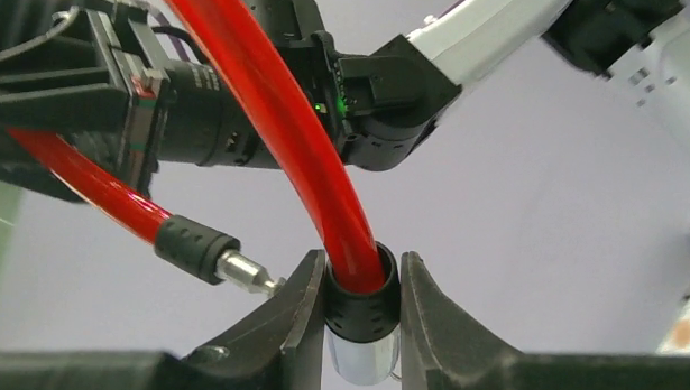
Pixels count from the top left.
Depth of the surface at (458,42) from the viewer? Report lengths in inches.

~13.3 in

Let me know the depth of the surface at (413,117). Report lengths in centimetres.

~30.9 cm

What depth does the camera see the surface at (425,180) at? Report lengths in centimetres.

~71.5 cm

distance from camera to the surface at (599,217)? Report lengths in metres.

~0.696 m

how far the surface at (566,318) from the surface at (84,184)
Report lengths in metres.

~0.724 m

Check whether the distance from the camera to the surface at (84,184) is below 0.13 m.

No

